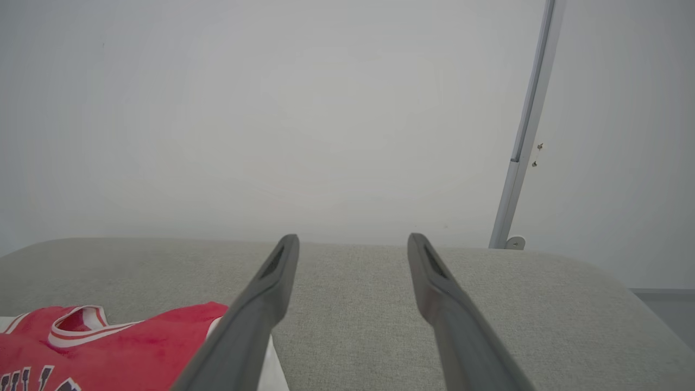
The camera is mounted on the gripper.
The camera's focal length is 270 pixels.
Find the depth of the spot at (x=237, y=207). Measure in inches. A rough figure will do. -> 24 in
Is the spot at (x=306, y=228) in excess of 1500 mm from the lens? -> Nope
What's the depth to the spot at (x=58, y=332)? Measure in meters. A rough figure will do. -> 0.25 m
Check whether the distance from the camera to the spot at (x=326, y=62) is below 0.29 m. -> Nope
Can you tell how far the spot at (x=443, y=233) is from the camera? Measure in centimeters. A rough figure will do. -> 61 cm
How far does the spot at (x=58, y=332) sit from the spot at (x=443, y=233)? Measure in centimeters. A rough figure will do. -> 62 cm
